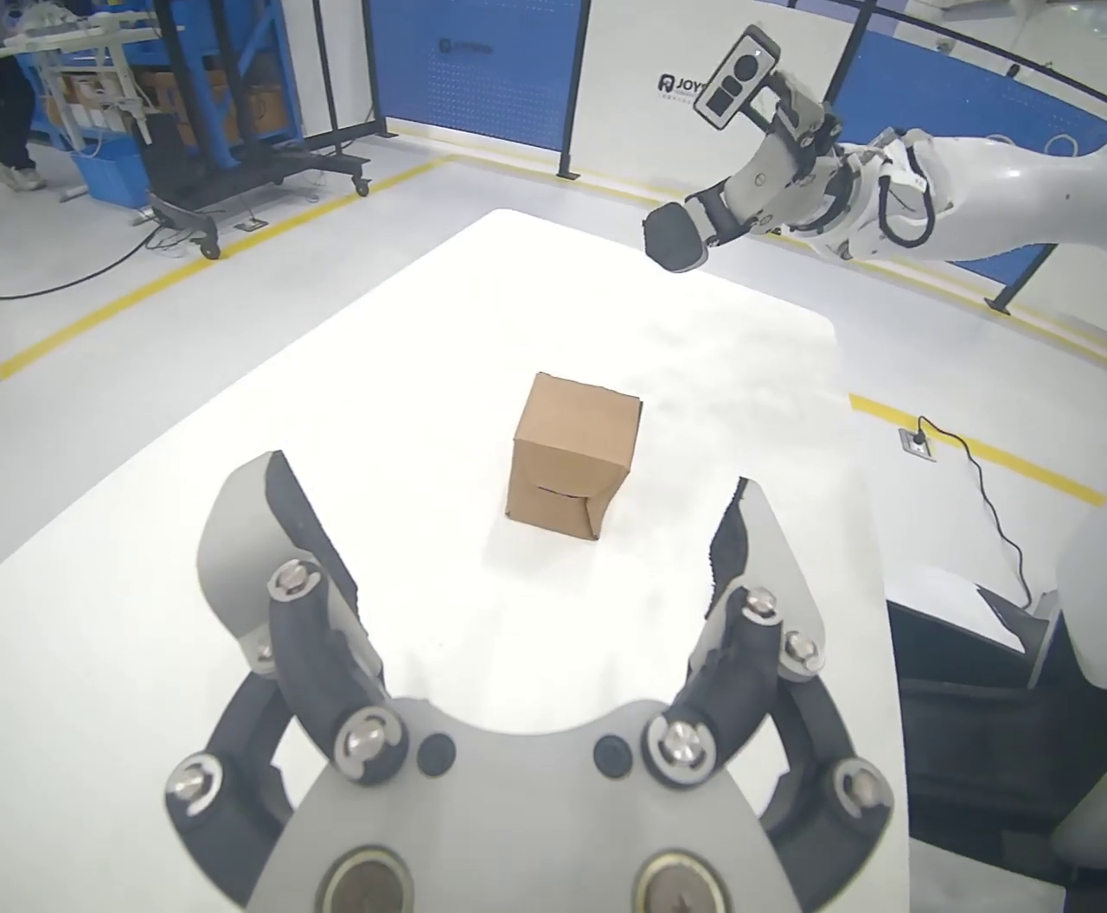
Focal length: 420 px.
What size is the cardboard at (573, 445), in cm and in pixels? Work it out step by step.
Physical span: about 11.1 cm
Edges: (551, 529), (590, 385)
Span in the image = sqrt((590 - 551)^2 + (529 - 385)^2) = 149 px
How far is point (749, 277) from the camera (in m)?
2.13
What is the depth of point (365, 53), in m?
2.79
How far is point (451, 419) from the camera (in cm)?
38.5
